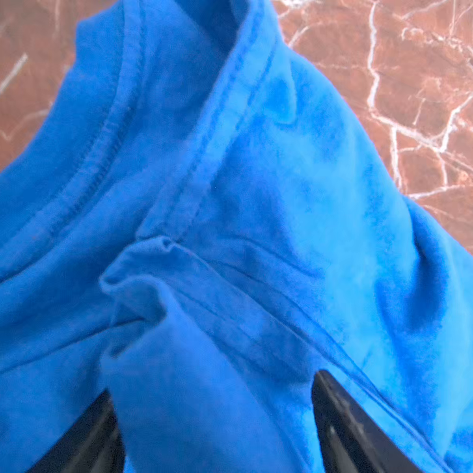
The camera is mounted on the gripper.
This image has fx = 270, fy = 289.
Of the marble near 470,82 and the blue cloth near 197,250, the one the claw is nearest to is the blue cloth.
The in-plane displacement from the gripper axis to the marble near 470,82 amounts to 0.137 m to the right and 0.092 m up.
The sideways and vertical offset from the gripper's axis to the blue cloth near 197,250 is 0.009 m to the left and 0.037 m up.
